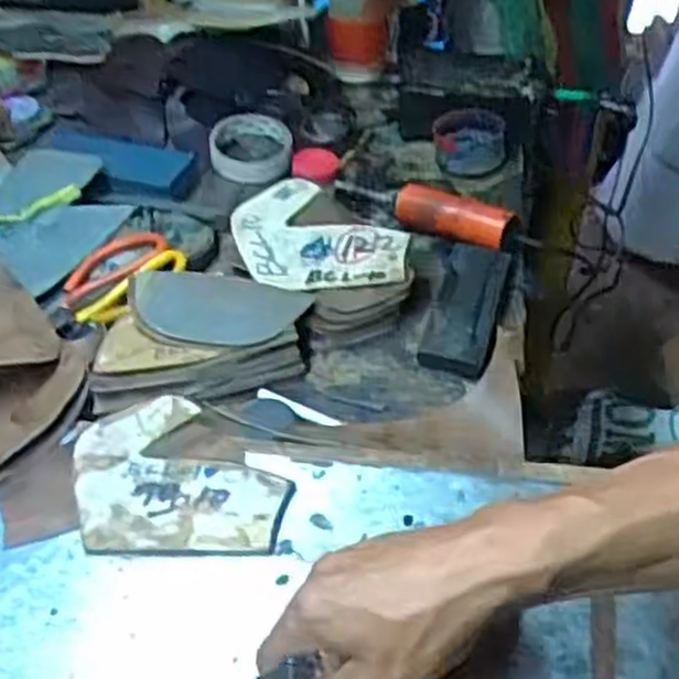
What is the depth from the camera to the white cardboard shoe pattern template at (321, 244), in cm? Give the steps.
Opposite edges: (232, 234), (410, 234)
Physical span parallel to the image plane ≈ 14.9 cm
Span in the image = 410 - 232 = 178 px
Focal length ≈ 870 px
Depth = focal length × physical span / span in the image = 870 × 14.9 / 178 = 72.8 cm
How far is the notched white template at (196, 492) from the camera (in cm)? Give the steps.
Opposite edges: (74, 482), (293, 484)
Physical span parallel to the image plane ≈ 14.1 cm
Span in the image = √((293 - 74)² + (484 - 482)²) = 219 px
Depth = focal length × physical span / span in the image = 870 × 14.1 / 219 = 56.0 cm
